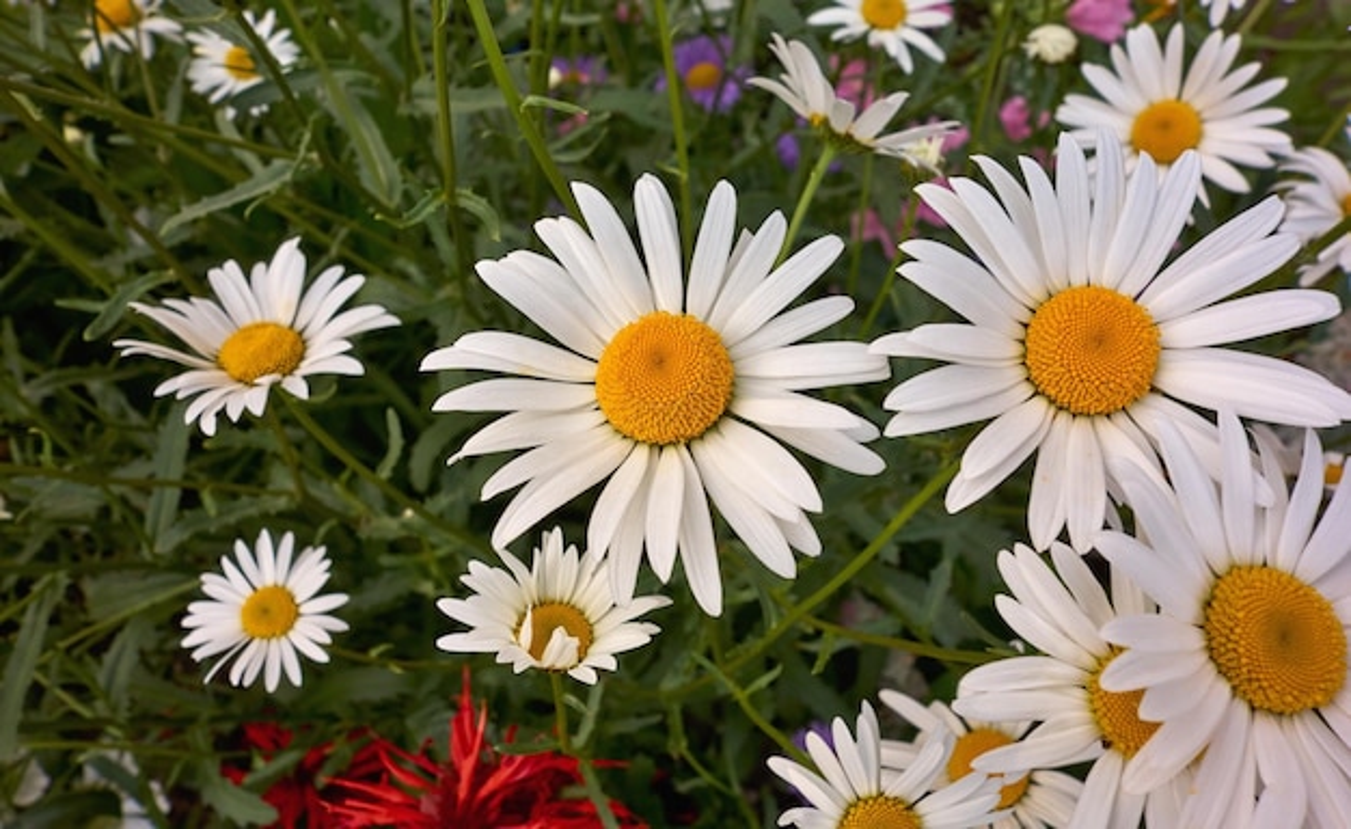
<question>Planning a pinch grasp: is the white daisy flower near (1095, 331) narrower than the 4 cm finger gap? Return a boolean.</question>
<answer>False</answer>
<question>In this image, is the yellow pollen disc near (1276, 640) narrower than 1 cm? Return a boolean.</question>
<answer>False</answer>
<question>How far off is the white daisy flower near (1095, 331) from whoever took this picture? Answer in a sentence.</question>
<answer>In camera coordinates, the white daisy flower near (1095, 331) has a depth of 22.9 cm.</answer>
